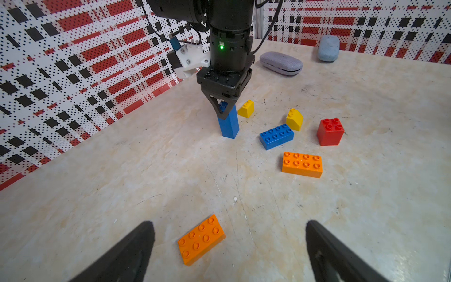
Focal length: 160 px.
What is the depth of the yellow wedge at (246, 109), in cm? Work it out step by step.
Real size: about 4.2 cm
Edge pixels: (241, 115), (253, 103)
Apparent size = sqrt((253 - 241)^2 + (115 - 103)^2) = 17 px
Distance = focal length * real size / apparent size = 160 * 4.2 / 17 = 39.5 cm
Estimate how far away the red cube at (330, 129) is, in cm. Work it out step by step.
Real size: about 4.8 cm
Edge pixels: (330, 119), (331, 145)
Apparent size = sqrt((331 - 330)^2 + (145 - 119)^2) = 26 px
Distance = focal length * real size / apparent size = 160 * 4.8 / 26 = 29.5 cm
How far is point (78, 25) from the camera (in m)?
0.396
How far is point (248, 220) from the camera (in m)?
0.250
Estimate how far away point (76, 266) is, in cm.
24.9
